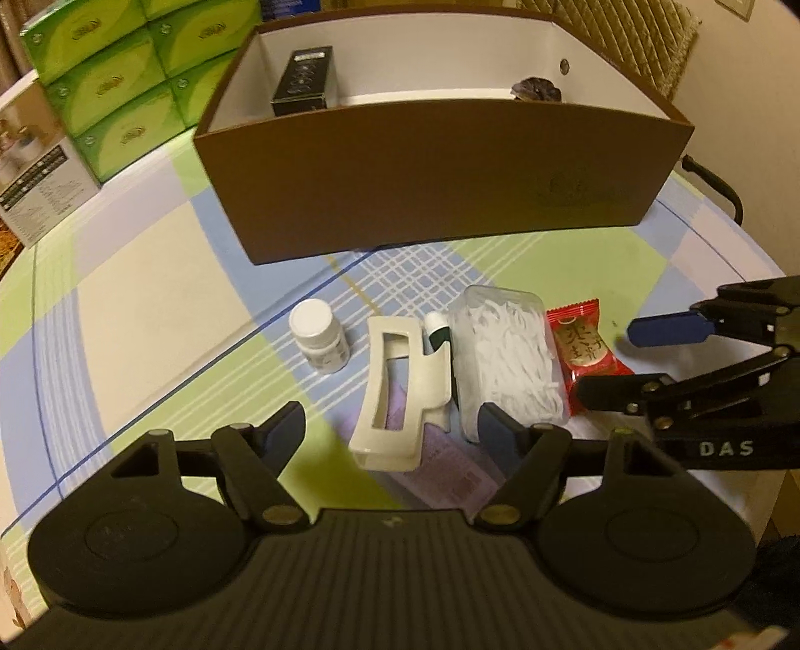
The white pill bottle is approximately 2.6 cm in width.
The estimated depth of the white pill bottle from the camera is 19.0 cm.
